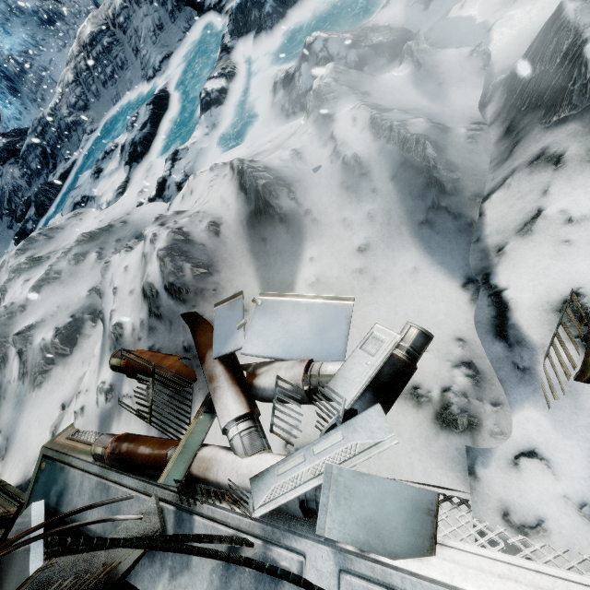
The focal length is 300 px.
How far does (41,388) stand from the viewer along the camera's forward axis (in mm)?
4523

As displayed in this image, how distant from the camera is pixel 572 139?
5.46 feet

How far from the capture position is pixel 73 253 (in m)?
5.76

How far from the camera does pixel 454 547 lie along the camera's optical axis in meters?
1.32

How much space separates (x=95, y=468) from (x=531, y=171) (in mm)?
4161

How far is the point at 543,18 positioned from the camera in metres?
2.48

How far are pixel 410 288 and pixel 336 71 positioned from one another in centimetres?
255

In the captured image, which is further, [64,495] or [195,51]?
[195,51]

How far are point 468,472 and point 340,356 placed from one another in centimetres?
89

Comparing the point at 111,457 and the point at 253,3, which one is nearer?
the point at 111,457

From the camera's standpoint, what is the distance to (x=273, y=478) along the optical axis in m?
1.71

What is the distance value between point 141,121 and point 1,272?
556 centimetres

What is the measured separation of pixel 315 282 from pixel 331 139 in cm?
143

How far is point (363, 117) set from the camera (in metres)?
2.63

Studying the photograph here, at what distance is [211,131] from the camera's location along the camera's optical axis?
6105 mm

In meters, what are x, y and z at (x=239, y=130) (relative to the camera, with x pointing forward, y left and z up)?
(6.09, 1.15, 3.39)

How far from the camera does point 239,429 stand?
2.06m

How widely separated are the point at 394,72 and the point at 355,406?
3231 mm

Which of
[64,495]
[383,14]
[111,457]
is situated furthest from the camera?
[383,14]

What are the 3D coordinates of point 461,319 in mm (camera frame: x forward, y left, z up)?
(1852, -1044, -153)

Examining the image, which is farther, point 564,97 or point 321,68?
point 321,68

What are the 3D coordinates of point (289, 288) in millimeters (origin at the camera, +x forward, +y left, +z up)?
(2666, 46, 62)

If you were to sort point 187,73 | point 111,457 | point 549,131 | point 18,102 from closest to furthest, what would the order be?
point 549,131 → point 111,457 → point 187,73 → point 18,102
